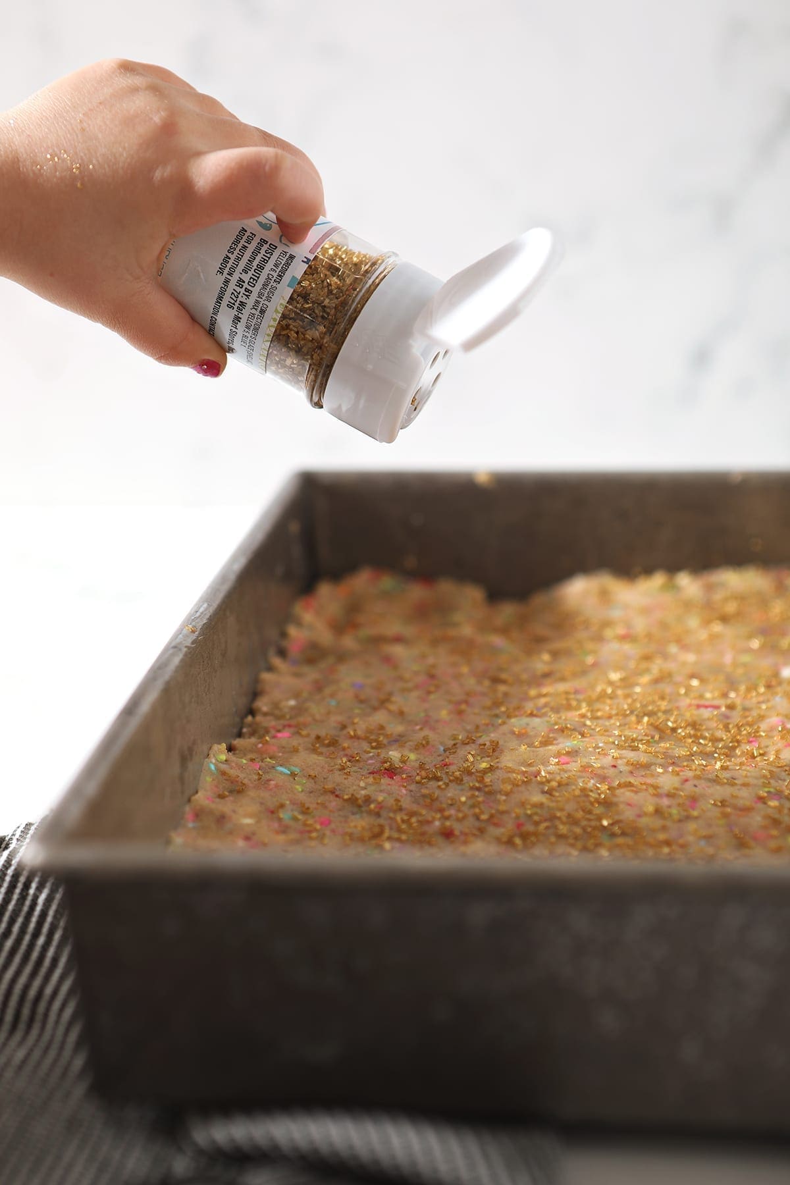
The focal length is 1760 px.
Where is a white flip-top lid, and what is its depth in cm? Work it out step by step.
Position in the image: (430, 331)
Edges: (330, 411), (551, 234)
Size in pixels = sqrt((551 - 330)**2 + (411 - 234)**2) = 283 px
Actual size ~ 8.2 cm
Distance from the camera = focal length * actual size / size in pixels = 1760 * 8.2 / 283 = 51.0 cm
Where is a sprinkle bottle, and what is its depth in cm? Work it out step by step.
Position in the image: (347, 311)
Edges: (162, 282), (503, 325)
Size in pixels = sqrt((503 - 162)**2 + (325 - 282)**2) = 344 px
Actual size ~ 10.0 cm
Distance from the camera = focal length * actual size / size in pixels = 1760 * 10.0 / 344 = 51.2 cm
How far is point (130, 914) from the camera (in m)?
0.431
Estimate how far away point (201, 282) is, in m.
0.518
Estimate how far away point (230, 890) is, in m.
0.427
